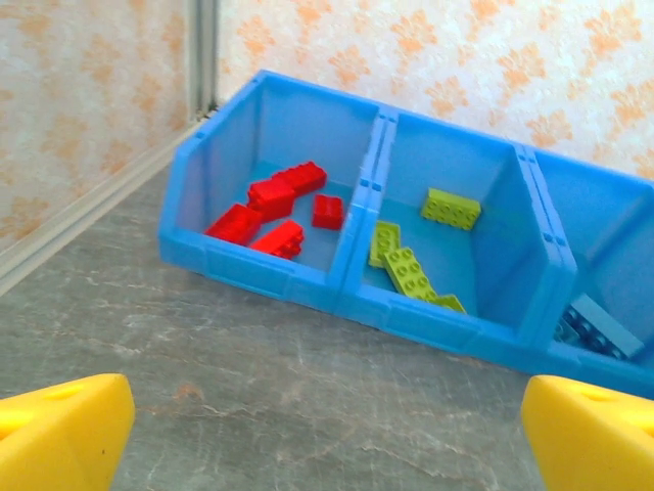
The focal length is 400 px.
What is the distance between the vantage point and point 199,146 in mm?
324

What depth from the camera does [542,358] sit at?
1.027 ft

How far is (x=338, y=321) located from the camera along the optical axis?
14.17 inches

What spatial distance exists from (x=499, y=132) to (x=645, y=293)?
0.27m

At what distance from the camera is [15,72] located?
35.2cm

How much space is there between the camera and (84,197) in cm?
47.7

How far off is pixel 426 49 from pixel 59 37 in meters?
0.42

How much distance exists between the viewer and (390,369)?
1.095 feet

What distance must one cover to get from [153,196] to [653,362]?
51.3cm

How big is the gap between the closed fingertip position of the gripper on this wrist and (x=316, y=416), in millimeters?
219

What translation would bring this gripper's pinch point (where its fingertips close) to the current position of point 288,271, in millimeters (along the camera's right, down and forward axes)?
(-27, -15, 223)

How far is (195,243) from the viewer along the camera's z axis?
0.32 metres

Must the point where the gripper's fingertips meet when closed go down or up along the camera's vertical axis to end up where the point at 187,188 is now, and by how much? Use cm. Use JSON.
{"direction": "up", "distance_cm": 8.1}

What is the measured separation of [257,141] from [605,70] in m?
0.43

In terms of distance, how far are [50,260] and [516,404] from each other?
0.42 m

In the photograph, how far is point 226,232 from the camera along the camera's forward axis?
0.38 m

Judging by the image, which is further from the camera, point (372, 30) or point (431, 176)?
point (372, 30)

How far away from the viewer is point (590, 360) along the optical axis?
308mm

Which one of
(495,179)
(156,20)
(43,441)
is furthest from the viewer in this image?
(156,20)

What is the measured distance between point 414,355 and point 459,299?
90mm

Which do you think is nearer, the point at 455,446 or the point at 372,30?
the point at 455,446

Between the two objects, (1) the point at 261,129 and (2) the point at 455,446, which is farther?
(1) the point at 261,129

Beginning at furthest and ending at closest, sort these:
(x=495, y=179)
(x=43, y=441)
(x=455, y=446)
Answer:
(x=495, y=179) > (x=455, y=446) > (x=43, y=441)

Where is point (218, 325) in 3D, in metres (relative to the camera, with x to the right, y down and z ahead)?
(-0.086, 0.066, 0.333)

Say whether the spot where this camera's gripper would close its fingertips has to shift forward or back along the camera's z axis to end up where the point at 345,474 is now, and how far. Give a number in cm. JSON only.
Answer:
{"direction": "forward", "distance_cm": 17.5}

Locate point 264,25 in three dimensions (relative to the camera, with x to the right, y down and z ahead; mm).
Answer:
(-82, -314, 566)

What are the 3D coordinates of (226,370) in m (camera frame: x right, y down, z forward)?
(-0.073, 0.095, 0.305)
